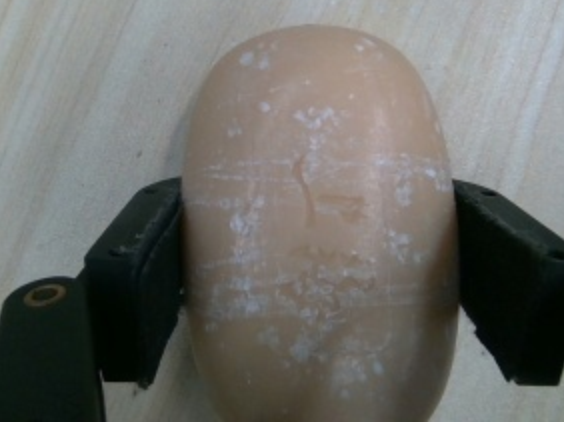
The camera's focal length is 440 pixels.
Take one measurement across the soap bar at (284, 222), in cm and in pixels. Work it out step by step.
True span ≈ 5.1 cm
Opposite edges: (182, 224), (454, 221)
Span in pixels = √((454 - 182)² + (224 - 221)²) = 272 px
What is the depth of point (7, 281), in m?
0.108
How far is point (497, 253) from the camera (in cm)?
7.6
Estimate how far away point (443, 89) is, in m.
0.112
